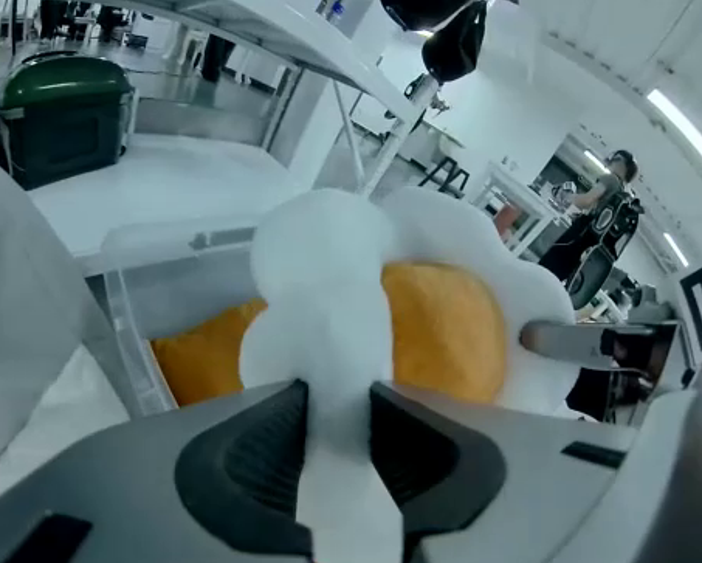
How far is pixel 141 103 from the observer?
47.4 cm

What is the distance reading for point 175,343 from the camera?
33.6 centimetres

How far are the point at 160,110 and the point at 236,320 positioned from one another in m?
0.815

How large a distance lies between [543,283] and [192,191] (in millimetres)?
665

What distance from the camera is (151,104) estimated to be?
501 millimetres

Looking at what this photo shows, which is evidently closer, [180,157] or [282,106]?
[180,157]

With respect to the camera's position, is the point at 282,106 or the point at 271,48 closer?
the point at 271,48

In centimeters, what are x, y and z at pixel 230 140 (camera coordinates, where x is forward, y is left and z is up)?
(82.7, 51.6, 60.6)

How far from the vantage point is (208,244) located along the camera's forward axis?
32.7 cm

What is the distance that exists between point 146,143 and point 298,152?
62.4 cm

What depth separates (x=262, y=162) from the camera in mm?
828

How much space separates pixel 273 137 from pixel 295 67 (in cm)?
33.0

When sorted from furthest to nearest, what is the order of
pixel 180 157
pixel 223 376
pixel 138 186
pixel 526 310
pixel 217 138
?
pixel 217 138, pixel 180 157, pixel 138 186, pixel 223 376, pixel 526 310

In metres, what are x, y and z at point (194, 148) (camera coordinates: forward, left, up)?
(0.638, 0.542, 0.461)

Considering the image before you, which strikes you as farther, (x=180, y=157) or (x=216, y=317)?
(x=180, y=157)

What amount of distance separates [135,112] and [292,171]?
69.2cm

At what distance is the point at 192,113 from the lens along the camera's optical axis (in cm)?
63.3

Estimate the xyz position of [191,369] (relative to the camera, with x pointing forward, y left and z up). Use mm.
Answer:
(316, 250, -146)

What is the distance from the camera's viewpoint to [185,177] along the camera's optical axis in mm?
498

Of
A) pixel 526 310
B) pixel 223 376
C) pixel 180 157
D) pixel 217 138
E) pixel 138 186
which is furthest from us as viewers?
pixel 217 138

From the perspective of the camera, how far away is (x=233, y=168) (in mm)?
667

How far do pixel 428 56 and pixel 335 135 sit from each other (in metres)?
0.661

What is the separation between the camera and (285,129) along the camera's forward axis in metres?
0.916
